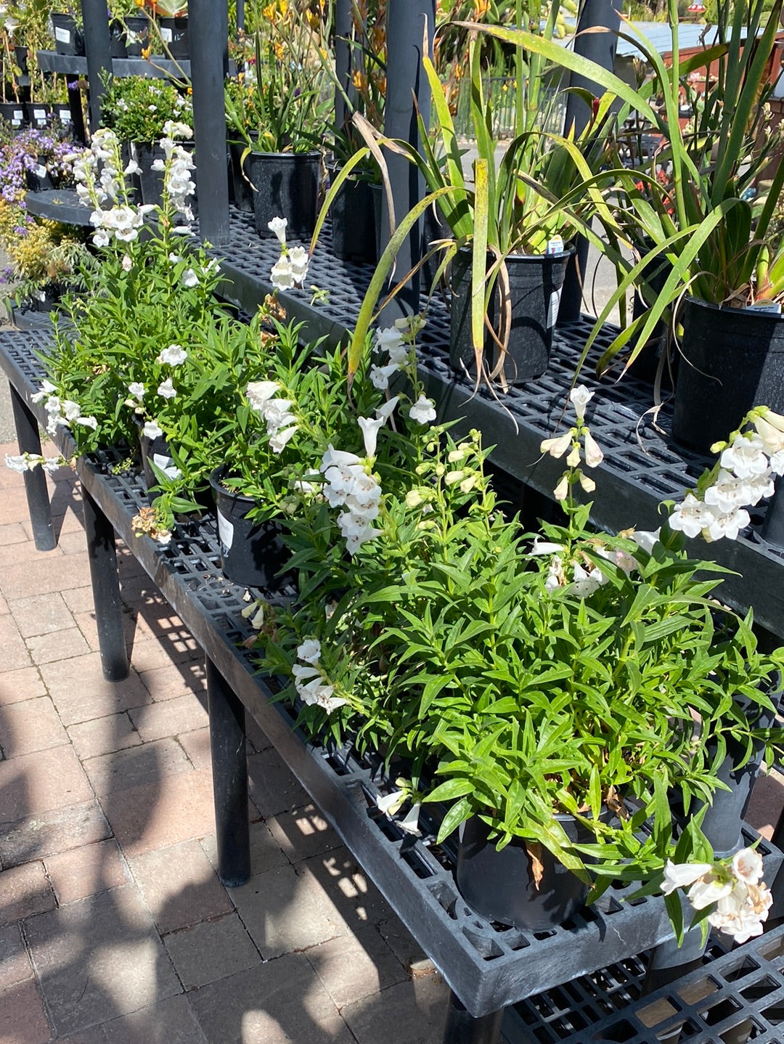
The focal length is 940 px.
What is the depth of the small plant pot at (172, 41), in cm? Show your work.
Endpoints: (173, 17), (176, 59)
Actual size ≈ 22.9 cm
Size in the image = sqrt((176 - 173)^2 + (59 - 17)^2) = 42 px
Depth = focal length * actual size / size in the image = 940 * 22.9 / 42 = 512.5 cm
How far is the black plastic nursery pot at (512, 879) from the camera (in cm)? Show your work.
Endpoints: (457, 885), (587, 886)
Actual size ≈ 17.5 cm
Size in the image = sqrt((587 - 457)^2 + (886 - 885)^2) = 130 px
Depth = focal length * actual size / size in the image = 940 * 17.5 / 130 = 126.5 cm
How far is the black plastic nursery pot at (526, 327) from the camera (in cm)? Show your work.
Endpoints: (511, 255), (511, 384)
Actual size ≈ 26.0 cm
Size in the image = 384 - 255 = 129 px
Depth = focal length * actual size / size in the image = 940 * 26.0 / 129 = 189.5 cm
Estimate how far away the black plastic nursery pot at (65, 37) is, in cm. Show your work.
Endpoints: (64, 13), (71, 55)
Actual size ≈ 20.5 cm
Size in the image = sqrt((71 - 64)^2 + (55 - 13)^2) = 43 px
Depth = focal length * actual size / size in the image = 940 * 20.5 / 43 = 448.1 cm
